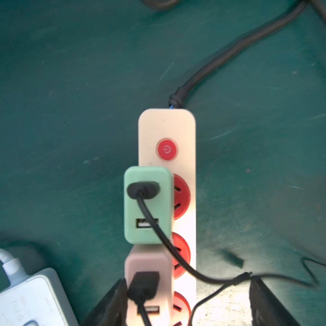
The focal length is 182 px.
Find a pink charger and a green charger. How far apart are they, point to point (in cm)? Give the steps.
Pink charger: at (148, 262), depth ≈ 9.7 cm
Green charger: at (148, 204), depth ≈ 9.8 cm
Gap across the image ≈ 2.9 cm
Depth gap = 9.8 − 9.7 = 0.1 cm
Distance = √(gap across the image² + depth gap²) = √(2.9² + 0.1²) = 2.9 cm
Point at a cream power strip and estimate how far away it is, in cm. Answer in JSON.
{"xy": [167, 127], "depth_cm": 14.6}
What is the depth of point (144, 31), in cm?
17.0
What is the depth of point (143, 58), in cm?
17.0
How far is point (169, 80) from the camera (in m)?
0.172
